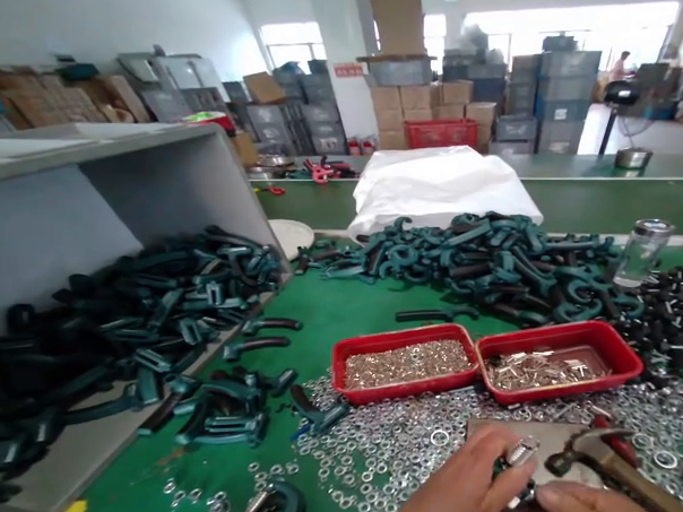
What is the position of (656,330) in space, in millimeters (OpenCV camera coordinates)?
(488, 148, 429)

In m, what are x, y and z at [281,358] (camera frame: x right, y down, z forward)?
(-0.098, 0.230, 0.617)

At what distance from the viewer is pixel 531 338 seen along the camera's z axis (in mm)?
451

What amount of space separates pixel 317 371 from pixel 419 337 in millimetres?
180

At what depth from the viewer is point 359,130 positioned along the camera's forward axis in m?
4.78

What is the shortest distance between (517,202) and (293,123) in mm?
4802

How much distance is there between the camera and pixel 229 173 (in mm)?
713

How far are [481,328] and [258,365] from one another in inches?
14.94

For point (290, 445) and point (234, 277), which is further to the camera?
point (234, 277)

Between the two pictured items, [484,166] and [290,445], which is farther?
[484,166]

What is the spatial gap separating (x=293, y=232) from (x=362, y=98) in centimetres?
370.8

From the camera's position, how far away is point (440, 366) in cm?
48.5

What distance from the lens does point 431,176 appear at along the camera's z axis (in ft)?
3.00

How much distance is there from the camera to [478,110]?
4146 millimetres

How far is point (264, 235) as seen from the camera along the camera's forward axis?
821 mm

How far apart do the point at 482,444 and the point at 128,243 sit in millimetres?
752

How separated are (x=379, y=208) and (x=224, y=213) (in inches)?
11.89

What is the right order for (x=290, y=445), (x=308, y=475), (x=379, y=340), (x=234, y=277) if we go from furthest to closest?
(x=234, y=277) → (x=379, y=340) → (x=290, y=445) → (x=308, y=475)

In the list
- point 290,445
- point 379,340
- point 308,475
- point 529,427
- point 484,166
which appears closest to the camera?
point 529,427

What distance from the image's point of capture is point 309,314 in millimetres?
738

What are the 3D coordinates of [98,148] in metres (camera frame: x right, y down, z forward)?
(-0.251, -0.149, 0.512)

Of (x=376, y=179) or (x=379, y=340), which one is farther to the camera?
(x=376, y=179)

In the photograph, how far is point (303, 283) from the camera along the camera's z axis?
0.85m
